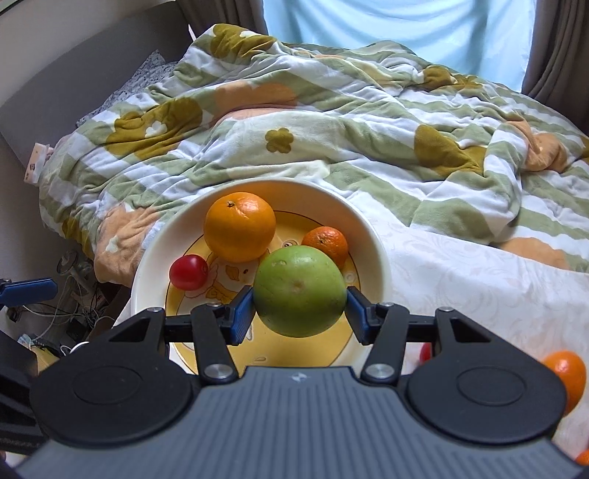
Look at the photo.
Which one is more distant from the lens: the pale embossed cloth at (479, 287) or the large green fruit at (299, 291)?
The pale embossed cloth.
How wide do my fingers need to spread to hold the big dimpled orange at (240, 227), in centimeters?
~5.4 centimeters.
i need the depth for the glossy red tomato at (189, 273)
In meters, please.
~0.201 meters.
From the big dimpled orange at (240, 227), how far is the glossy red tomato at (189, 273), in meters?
~0.057 meters.
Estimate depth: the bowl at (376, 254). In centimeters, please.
~18.5 centimeters.
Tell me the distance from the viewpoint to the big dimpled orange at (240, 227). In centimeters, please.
~19.7 centimeters.
